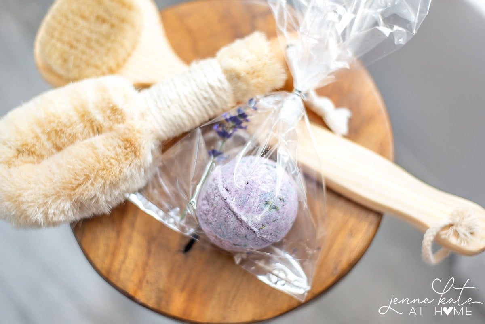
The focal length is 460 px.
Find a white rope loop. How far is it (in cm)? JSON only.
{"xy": [455, 229], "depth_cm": 31.3}
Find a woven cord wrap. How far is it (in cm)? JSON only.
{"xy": [187, 99], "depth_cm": 31.3}
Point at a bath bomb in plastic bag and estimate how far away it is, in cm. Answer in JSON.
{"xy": [247, 204], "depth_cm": 28.8}
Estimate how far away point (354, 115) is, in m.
0.360
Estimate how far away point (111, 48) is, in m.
0.340
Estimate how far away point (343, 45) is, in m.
0.313
